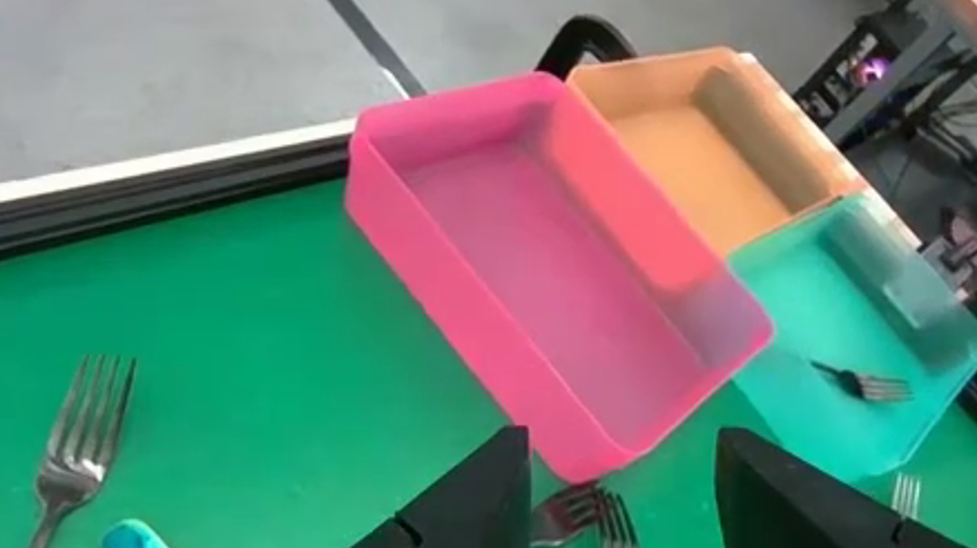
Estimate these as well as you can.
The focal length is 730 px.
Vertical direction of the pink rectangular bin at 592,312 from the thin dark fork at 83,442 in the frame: up
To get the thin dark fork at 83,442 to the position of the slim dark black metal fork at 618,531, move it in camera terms 24.4 centimetres right, 6.5 centimetres down and 9.8 centimetres forward.
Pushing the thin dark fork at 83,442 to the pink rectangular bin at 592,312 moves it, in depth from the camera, farther
